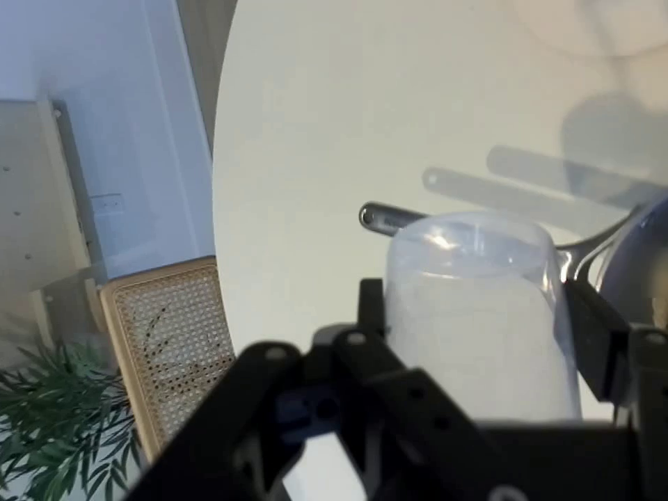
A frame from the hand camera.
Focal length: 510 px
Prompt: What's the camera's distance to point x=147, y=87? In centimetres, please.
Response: Approx. 221.5 centimetres

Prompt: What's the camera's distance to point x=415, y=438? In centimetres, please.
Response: Approx. 8.3 centimetres

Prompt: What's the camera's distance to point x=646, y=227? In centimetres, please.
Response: Approx. 29.3 centimetres

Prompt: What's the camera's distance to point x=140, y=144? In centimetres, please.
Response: Approx. 216.8 centimetres

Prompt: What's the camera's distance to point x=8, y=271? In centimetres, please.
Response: Approx. 185.1 centimetres

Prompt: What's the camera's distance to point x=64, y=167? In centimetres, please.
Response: Approx. 197.6 centimetres

